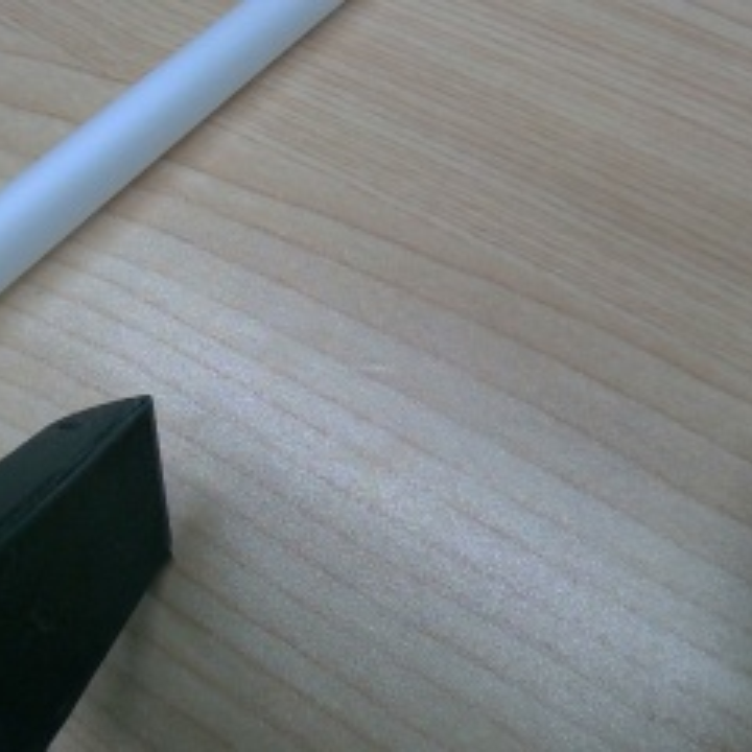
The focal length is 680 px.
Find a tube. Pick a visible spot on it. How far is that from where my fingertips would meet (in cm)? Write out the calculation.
Where the fingertips would meet: pixel (485, 415), depth ~ 11.2 cm
Tube: pixel (20, 214), depth ~ 11.3 cm
Forward = object depth - fingertip depth = 11.3 - 11.2 = 0.1 cm
Right of the fingertips ~ -7.8 cm
Down from the fingertips ~ -3.3 cm
Straight-line distance = sqrt(forward**2 + right**2 + down**2) = sqrt(0.1**2 + (-7.8)**2 + (-3.3)**2) = 8.5 cm
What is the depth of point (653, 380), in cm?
10.8
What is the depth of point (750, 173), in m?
0.126
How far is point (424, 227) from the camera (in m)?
0.122
